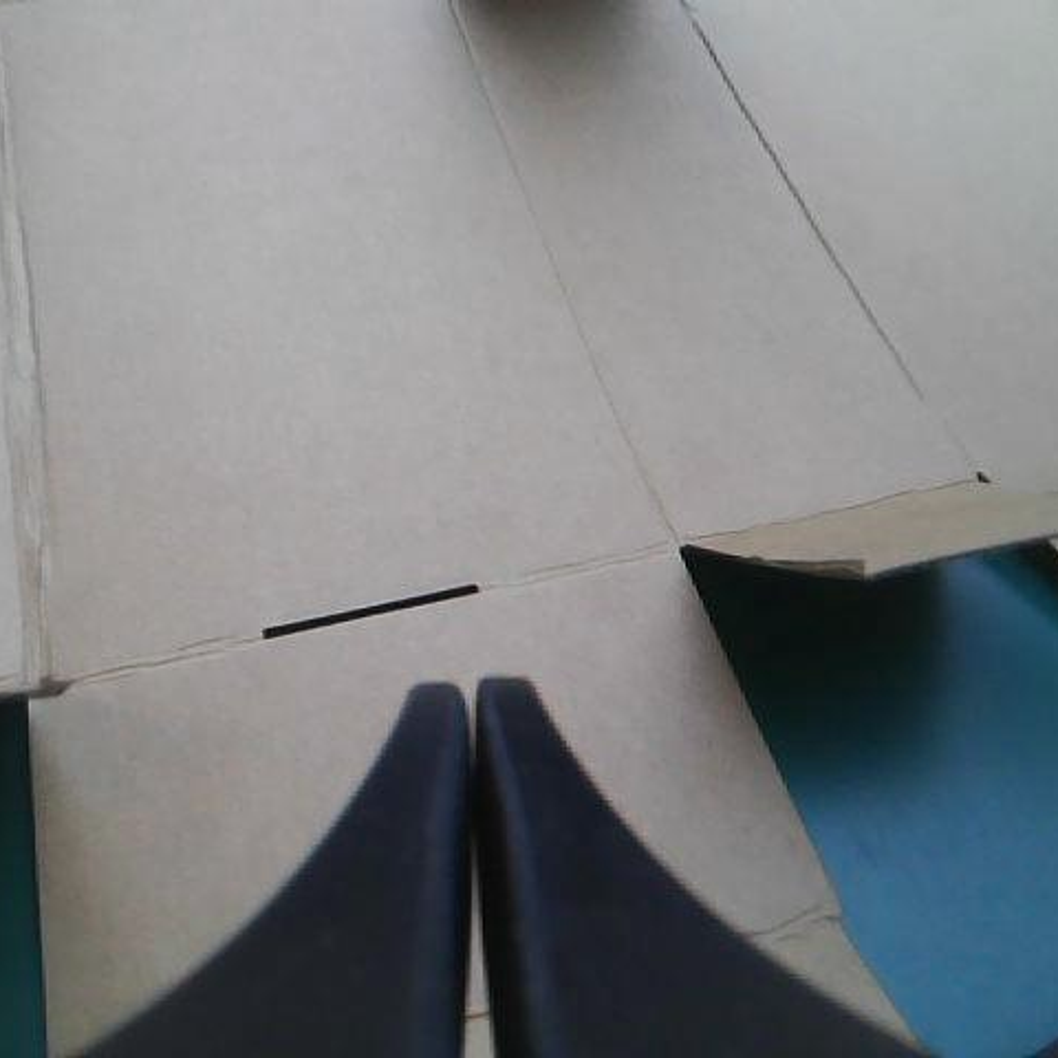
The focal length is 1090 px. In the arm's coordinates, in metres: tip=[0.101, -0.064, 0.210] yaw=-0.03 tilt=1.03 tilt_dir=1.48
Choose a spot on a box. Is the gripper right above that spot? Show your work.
Box: pixel (318, 331)
Where the gripper would land: (413, 1045)
Gap right in the picture ≈ -0.033 m
Gap up in the picture ≈ 0.216 m
Picture right, in the arm's axes = (cos(yaw), sin(yaw)) = (cos(-0.03), sin(-0.03)) = (1.000, -0.030)
Picture up, in the arm's axes = (-sin(yaw), cos(yaw)) = (0.030, 1.000)
Move = gap right × picture right + gap up × picture up = -0.033 × (1.000, -0.030) + 0.216 × (0.030, 1.000) = (-0.027, 0.217) m
Target = tip + move = (0.101, -0.064) + (-0.027, 0.217) = (0.074, 0.153) m
Distance to move = √((-0.027)² + 0.217²) = 0.219 m
Lined up (within 0.02 m)? 0.219 ≥ 0.02, so no
